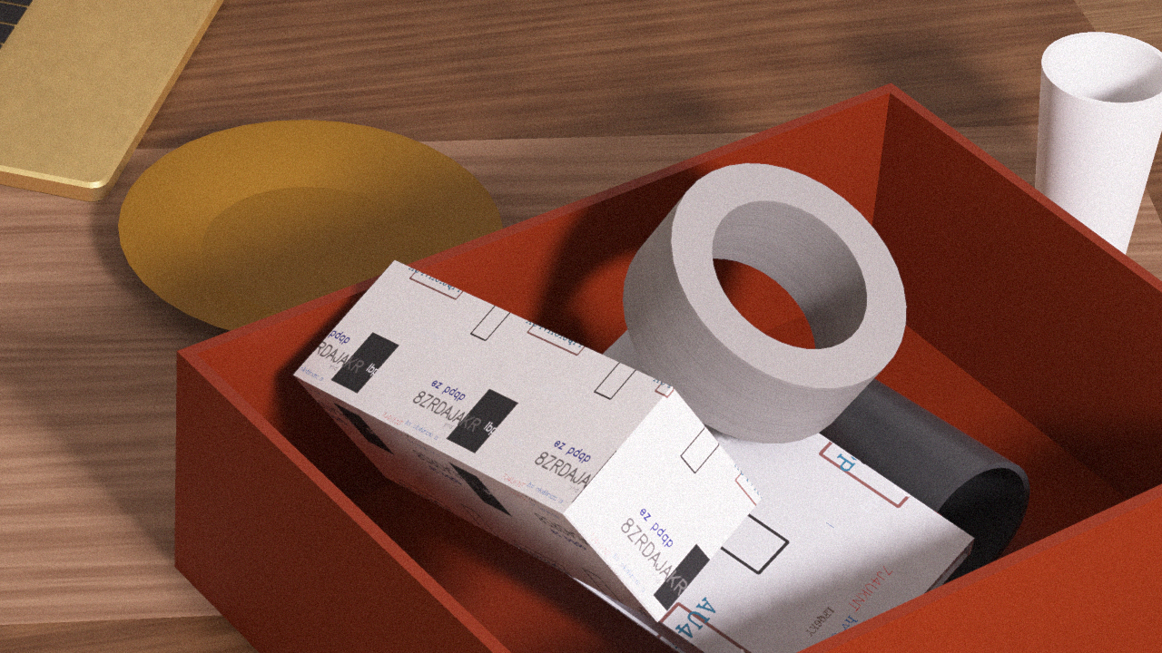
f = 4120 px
<question>Give the 3D distance separating the box near 531,437 and the cup near 1098,129. Report lengths in metres. A rough figure will do.</question>
<answer>0.4 m</answer>
<question>Give the 3D distance separating pixel 301,219 and pixel 788,179. Report lengths in metres. A rough figure will do.</question>
<answer>0.3 m</answer>
<question>Give the 3D distance separating pixel 416,20 and the plate near 292,215. Report lengths in metres. A rough figure will do.</question>
<answer>0.2 m</answer>
